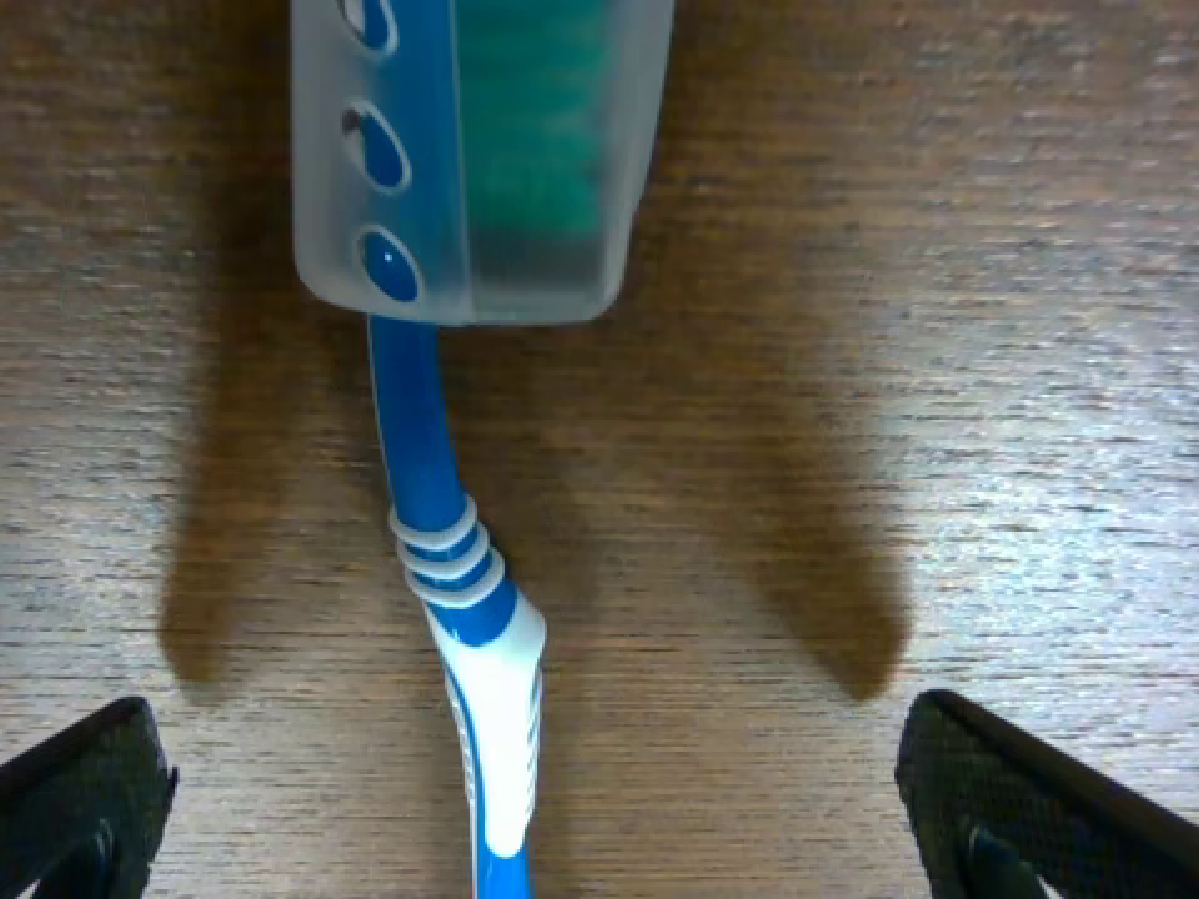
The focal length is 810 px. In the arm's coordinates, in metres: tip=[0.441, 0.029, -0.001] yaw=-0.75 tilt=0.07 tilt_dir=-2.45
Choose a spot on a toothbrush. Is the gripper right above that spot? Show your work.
Toothbrush: pixel (470, 186)
Going straight down, the gripper lands at: (534, 738)
Gap right in the picture ≈ -0.004 m
Gap up in the picture ≈ 0.066 m
Picture right, in the arm's axes = (cos(yaw), sin(yaw)) = (cos(-0.75), sin(-0.75)) = (0.732, -0.682)
Picture up, in the arm's axes = (-sin(yaw), cos(yaw)) = (0.682, 0.732)
Move = gap right × picture right + gap up × picture up = -0.004 × (0.732, -0.682) + 0.066 × (0.682, 0.732) = (0.042, 0.051) m
New position = tip + move = (0.441, 0.029) + (0.042, 0.051) = (0.483, 0.080) m
Distance to move = √(0.042² + 0.051²) = 0.066 m
Lined up (within 0.02 m)? 0.066 ≥ 0.02, so no
